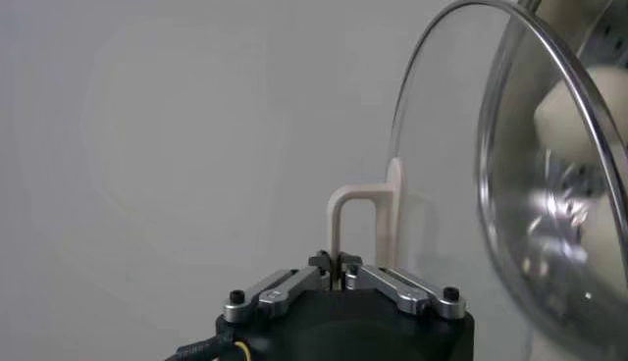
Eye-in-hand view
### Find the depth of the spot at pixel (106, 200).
55.7 centimetres

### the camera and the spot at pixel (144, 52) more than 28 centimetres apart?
yes

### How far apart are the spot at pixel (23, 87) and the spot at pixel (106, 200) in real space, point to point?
23.8 centimetres

